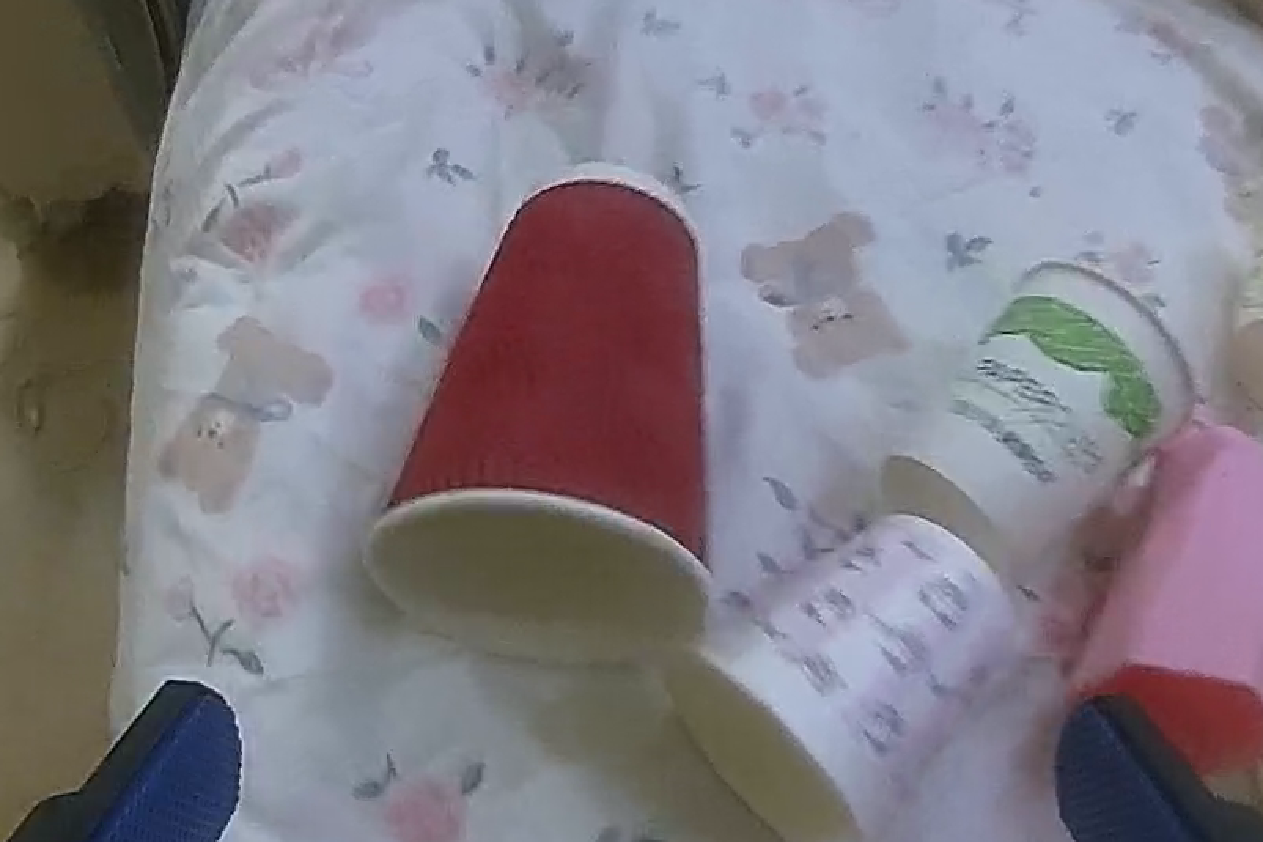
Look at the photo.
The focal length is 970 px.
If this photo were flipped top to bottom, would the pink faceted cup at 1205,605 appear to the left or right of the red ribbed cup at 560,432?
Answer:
Right.
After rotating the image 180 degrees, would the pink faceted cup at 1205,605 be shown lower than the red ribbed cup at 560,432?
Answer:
No.
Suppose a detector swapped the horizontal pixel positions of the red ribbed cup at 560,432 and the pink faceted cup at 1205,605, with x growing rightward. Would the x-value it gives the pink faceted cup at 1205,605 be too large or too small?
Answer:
Too small.
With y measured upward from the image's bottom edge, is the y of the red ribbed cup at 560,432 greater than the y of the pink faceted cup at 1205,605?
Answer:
Yes.
